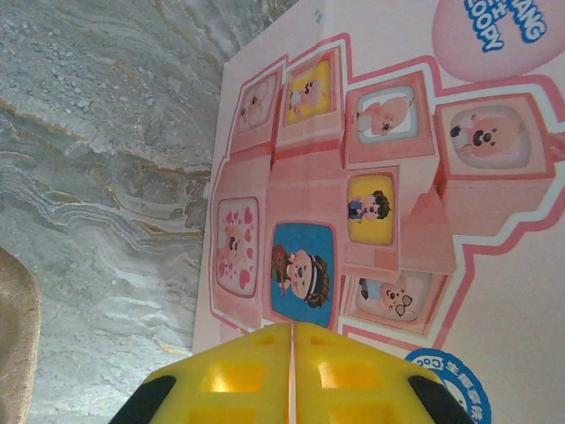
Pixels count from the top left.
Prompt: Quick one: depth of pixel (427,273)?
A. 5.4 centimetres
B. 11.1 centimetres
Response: B.

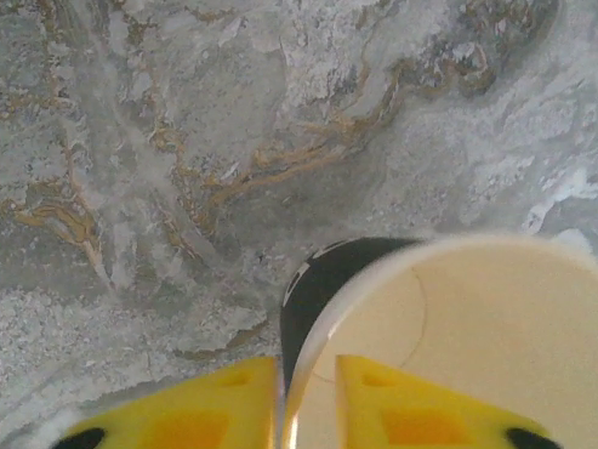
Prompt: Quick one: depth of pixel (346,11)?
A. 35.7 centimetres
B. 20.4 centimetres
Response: B.

